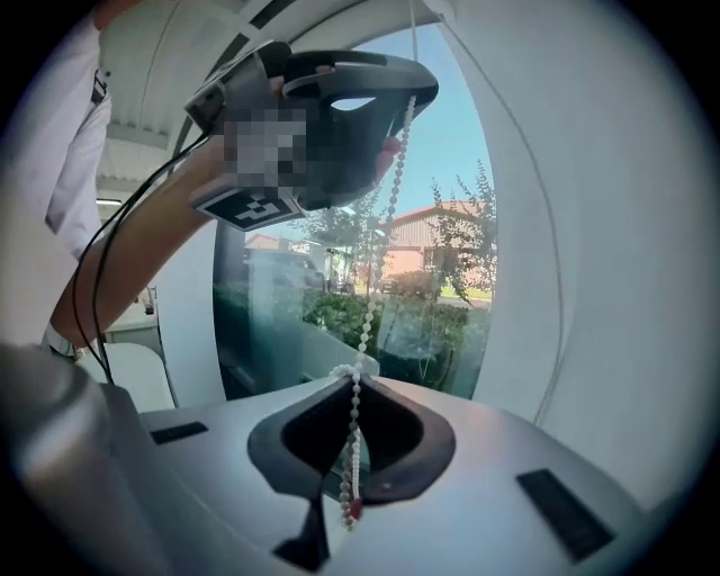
### what depth is the spot at <339, 241> at
I need it in metres. Leave out the unit.
0.639

### How far away from the viewer does the spot at <428, 178> sit in metres? Leave out the unit.
0.443

### In this picture, how far from the camera is the spot at <429, 201> in metres? Leave out the unit.
0.453

### the depth at the spot at <351, 160> in metres? Leave out the unit.
0.098

### hey which is further back, the spot at <444, 223> or the spot at <304, 182>
spot at <444, 223>

### How far is the spot at <349, 144> from where the picture was taken in metres? Leave out the unit.
0.091

### How far does the spot at <428, 178> sit from the spot at <304, 182> in metres? Leave out the unit.
0.504

